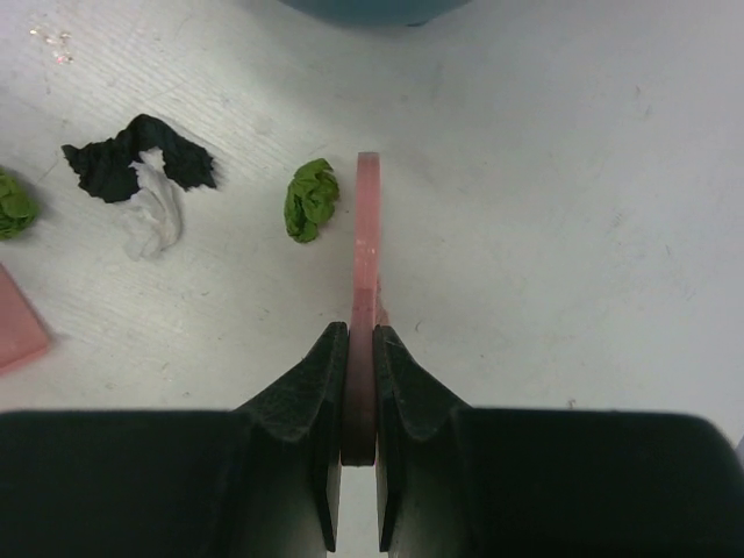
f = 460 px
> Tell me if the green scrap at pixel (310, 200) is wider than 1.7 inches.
nope
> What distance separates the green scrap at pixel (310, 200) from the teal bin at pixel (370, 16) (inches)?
3.7 inches or so.
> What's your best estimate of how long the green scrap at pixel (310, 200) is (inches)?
I'd guess 1.8 inches.
